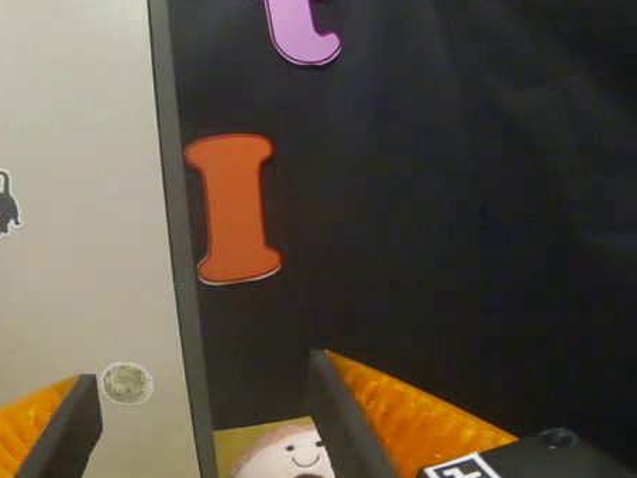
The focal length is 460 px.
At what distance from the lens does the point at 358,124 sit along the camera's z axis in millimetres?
887

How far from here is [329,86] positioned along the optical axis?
33.88 inches

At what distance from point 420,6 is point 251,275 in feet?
2.52

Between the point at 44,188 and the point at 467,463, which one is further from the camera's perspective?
the point at 44,188

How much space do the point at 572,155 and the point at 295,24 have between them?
0.63 metres

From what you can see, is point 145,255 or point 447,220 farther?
point 447,220

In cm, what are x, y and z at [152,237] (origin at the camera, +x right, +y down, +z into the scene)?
(-12.3, 0.0, 32.1)

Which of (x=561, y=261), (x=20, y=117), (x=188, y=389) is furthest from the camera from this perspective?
(x=561, y=261)

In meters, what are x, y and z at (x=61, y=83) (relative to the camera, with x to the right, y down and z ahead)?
(-0.192, -0.133, 0.280)

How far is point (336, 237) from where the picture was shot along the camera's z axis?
91.1 centimetres

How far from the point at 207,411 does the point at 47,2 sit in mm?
422

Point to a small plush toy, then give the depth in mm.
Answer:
(282,470), 581 mm

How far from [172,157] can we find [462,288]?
832mm

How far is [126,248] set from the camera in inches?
12.41

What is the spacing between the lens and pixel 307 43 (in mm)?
836

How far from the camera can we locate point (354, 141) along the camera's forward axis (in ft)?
2.92

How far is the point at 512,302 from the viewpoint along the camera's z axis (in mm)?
921

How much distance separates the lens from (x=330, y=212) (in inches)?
35.42
